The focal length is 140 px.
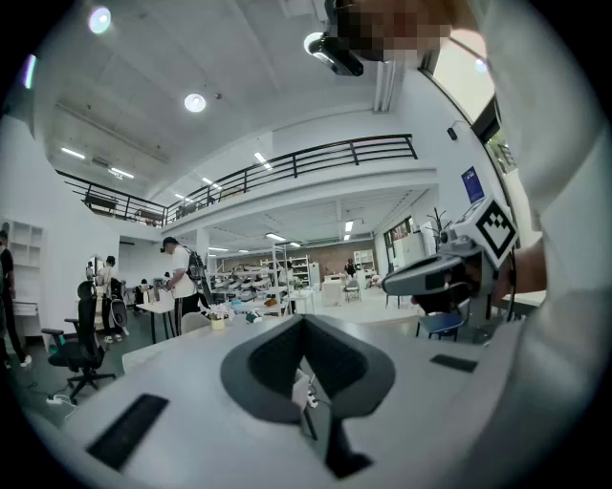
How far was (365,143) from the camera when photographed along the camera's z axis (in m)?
2.64

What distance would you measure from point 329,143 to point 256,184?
189.0cm

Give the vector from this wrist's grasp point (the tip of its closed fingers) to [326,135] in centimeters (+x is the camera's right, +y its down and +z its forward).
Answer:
(51.3, -271.5, 289.3)

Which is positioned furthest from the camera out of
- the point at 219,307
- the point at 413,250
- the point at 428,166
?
the point at 413,250

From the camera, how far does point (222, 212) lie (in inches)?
122.19

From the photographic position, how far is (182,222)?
11.120 ft

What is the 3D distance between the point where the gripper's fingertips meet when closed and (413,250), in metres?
3.56

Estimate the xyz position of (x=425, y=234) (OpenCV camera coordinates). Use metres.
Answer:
(2.449, -0.188, 2.438)

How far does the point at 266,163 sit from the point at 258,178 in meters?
0.41

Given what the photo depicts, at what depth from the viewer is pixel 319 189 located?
8.405 ft

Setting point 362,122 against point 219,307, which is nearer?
point 219,307

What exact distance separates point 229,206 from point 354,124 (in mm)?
3609

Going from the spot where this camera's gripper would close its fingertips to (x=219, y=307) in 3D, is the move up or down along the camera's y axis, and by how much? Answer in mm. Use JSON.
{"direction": "down", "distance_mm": 478}

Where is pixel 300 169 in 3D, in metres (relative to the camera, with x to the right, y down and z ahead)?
(-0.098, -1.627, 2.934)

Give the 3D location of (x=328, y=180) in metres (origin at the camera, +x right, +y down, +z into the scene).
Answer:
(0.425, -1.152, 2.489)

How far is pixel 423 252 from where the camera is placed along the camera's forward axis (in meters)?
2.45

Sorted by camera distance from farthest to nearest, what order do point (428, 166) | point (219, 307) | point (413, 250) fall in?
point (413, 250), point (428, 166), point (219, 307)

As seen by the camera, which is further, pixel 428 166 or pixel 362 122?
pixel 362 122

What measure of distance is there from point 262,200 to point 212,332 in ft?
8.29

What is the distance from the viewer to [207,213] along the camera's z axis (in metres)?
3.12

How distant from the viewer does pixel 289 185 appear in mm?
2622

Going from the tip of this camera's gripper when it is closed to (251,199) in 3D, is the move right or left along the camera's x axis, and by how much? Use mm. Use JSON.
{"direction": "left", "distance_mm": 1139}

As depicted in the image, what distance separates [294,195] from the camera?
2.67 metres

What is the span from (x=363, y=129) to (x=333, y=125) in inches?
30.15

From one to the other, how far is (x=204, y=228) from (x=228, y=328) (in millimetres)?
3256

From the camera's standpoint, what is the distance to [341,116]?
115.71 inches
